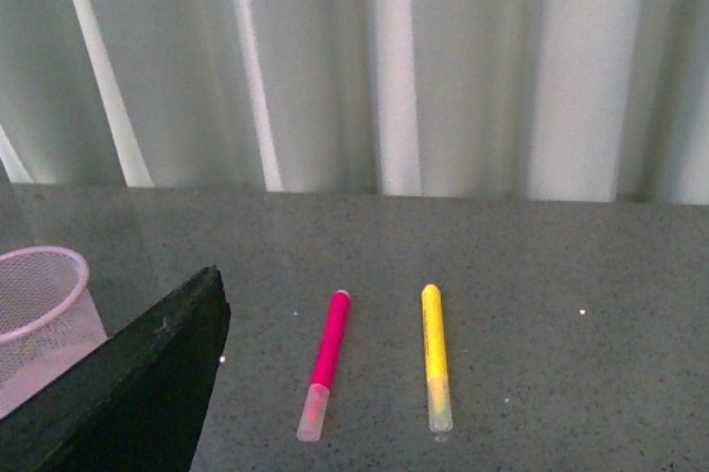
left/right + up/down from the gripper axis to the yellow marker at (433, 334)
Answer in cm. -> right: 0.7 centimetres and down: 28.4 centimetres
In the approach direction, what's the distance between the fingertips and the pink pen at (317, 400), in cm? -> 19.7 centimetres
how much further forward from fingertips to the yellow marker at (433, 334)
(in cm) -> 25.5 centimetres
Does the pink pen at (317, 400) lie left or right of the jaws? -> left
